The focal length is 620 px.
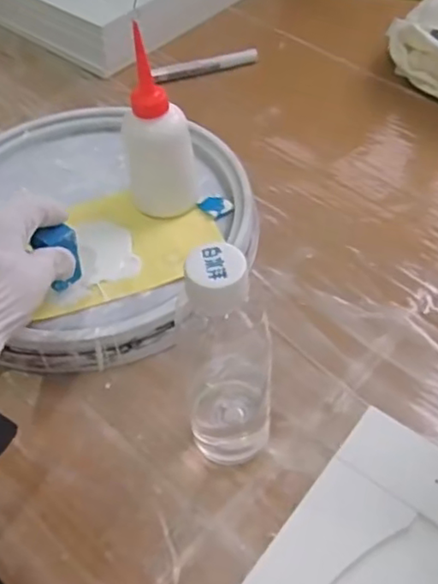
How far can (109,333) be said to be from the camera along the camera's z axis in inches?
18.86

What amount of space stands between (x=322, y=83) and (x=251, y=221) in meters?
0.266

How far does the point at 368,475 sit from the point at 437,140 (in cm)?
40.4

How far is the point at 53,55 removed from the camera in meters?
0.776

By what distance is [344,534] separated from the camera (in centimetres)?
39.1

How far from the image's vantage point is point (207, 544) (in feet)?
1.342

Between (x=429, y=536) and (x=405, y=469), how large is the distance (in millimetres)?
46

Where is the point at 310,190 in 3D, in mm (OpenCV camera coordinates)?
(92, -101, 612)

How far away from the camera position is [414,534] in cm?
38.7

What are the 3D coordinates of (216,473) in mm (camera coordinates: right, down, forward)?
(-2, 129, 438)

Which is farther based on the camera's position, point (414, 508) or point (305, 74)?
point (305, 74)

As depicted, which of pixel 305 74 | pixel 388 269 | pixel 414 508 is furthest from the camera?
pixel 305 74

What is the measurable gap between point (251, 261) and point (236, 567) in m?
0.260

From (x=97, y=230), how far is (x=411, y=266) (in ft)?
0.918

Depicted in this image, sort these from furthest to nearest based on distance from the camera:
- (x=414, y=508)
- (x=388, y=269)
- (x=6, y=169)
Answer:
(x=6, y=169)
(x=388, y=269)
(x=414, y=508)

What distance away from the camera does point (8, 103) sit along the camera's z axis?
73.5 centimetres

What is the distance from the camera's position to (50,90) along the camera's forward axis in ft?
2.432

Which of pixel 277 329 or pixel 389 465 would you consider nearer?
pixel 389 465

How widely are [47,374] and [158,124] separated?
0.223 metres

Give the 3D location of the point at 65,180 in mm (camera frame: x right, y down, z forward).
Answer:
(-149, -108, 612)

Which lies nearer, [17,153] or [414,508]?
[414,508]

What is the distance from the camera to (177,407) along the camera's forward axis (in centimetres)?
46.9

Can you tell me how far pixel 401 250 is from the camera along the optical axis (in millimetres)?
551
